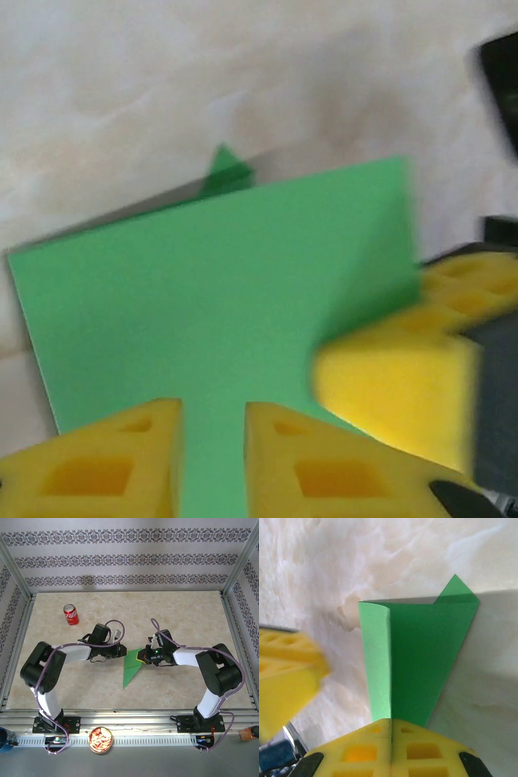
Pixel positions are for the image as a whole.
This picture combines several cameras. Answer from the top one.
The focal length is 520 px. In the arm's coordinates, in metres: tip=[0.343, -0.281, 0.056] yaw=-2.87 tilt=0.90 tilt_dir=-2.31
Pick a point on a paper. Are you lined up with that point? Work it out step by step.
Paper: at (220, 272)
Going straight down, the gripper lands at: (112, 388)
Gap right in the picture ≈ 0.021 m
Gap up in the picture ≈ 0.026 m
Picture right, in the arm's axes = (cos(yaw), sin(yaw)) = (cos(-2.87), sin(-2.87)) = (-0.963, -0.268)
Picture up, in the arm's axes = (-sin(yaw), cos(yaw)) = (0.268, -0.963)
Move = gap right × picture right + gap up × picture up = 0.021 × (-0.963, -0.268) + 0.026 × (0.268, -0.963) = (-0.013, -0.031) m
New position = tip + move = (0.343, -0.281) + (-0.013, -0.031) = (0.330, -0.312) m
Length of the move = √((-0.013)² + (-0.031)²) = 0.034 m
Lined up (within 0.02 m)? 0.034 ≥ 0.02, so no
